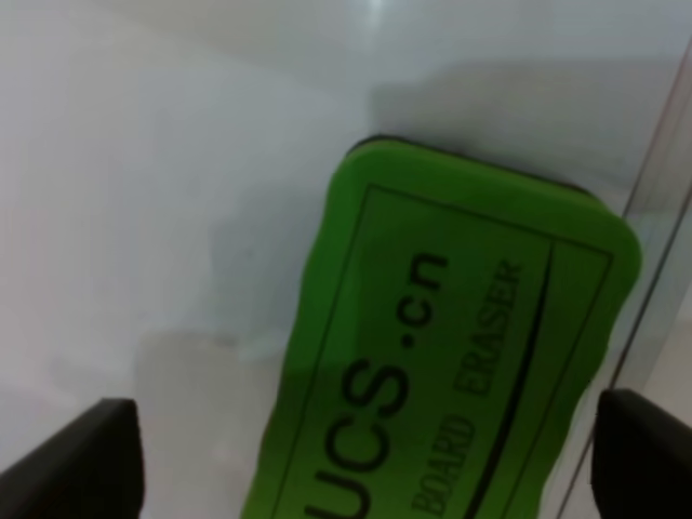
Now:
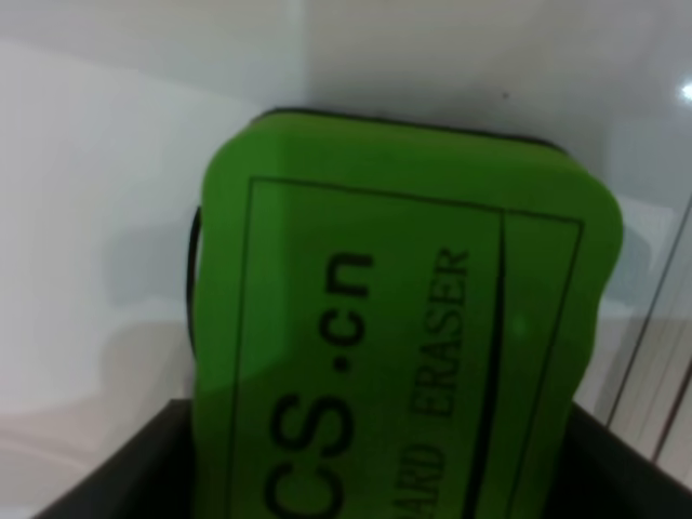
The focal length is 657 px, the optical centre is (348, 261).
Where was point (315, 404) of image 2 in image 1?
moved
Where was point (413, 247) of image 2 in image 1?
moved
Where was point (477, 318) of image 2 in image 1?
moved
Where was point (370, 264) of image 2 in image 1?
moved
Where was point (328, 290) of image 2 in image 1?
moved
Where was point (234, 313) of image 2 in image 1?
moved
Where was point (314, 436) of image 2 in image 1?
moved
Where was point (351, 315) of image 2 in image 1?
moved
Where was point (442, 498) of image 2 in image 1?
moved
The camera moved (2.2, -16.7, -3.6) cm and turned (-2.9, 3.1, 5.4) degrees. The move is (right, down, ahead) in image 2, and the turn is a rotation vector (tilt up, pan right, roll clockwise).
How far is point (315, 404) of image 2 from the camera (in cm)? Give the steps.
Same point in image 1: it moved, so can't triangulate
Estimated depth ≈ 9.8 cm
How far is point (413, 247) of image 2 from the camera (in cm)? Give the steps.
Same point in image 1: it moved, so can't triangulate
Estimated depth ≈ 9.1 cm
